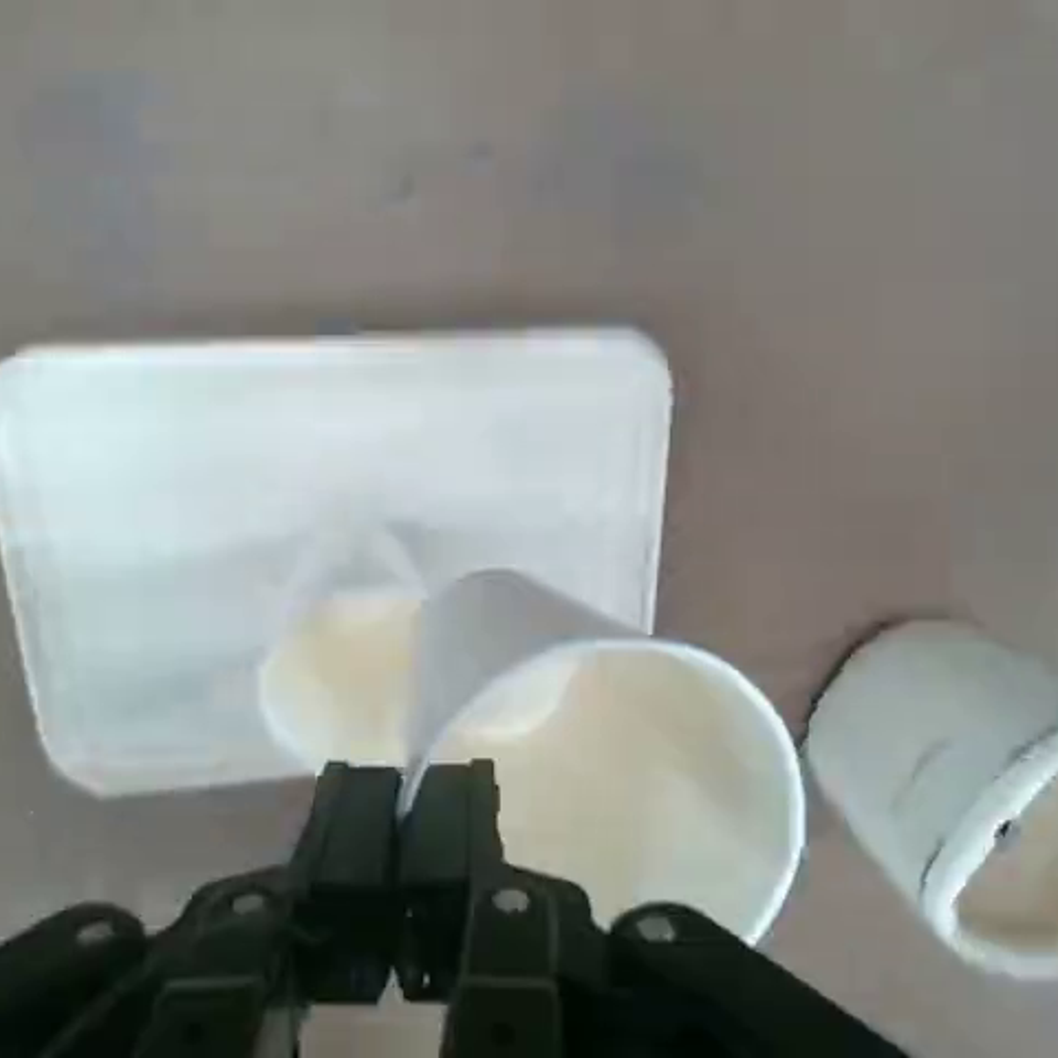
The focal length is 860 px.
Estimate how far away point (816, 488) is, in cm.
43.9
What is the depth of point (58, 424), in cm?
36.4
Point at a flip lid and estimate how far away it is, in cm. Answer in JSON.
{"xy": [986, 794], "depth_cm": 36.7}
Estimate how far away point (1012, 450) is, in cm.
45.1
